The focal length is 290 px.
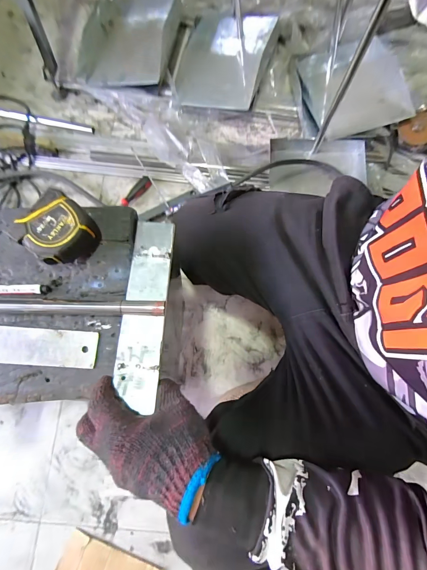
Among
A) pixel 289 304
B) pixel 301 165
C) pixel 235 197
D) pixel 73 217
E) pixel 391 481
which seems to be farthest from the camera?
pixel 301 165

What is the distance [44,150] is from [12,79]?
1.064 feet

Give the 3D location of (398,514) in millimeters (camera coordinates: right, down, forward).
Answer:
(152, 188, 226)

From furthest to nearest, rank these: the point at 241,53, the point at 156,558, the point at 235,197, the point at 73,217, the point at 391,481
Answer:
the point at 241,53 → the point at 156,558 → the point at 235,197 → the point at 73,217 → the point at 391,481

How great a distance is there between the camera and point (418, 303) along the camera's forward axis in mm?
238

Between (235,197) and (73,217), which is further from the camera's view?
(235,197)

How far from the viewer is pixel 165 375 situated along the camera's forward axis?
72.0 centimetres

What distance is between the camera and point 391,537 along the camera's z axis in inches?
8.48

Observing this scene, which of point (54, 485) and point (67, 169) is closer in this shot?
point (54, 485)

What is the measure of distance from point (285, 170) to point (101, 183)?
547mm

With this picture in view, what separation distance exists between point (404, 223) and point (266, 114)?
77.2cm

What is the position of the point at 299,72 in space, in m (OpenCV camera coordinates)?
(0.268, -0.659, 0.905)

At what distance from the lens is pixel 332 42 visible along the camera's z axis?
0.856m

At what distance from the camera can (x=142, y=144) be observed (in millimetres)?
887

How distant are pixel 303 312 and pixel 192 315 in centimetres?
40.9

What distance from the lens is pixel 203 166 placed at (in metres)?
0.843

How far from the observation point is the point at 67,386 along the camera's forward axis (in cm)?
34.6

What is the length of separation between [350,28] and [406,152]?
1.407 feet

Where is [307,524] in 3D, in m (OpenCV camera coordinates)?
(0.075, 0.190, 0.221)

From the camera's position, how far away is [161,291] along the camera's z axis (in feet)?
1.200

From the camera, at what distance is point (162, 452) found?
0.249 meters

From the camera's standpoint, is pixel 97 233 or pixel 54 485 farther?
pixel 54 485

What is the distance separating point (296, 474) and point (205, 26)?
1.208 meters
